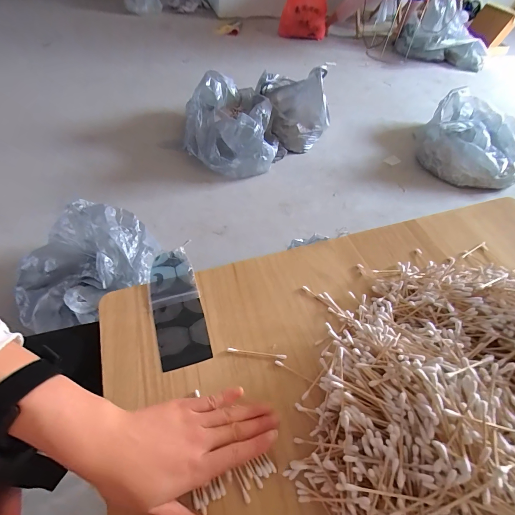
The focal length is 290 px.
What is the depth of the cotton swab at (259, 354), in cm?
35.8
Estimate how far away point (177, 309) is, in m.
0.390
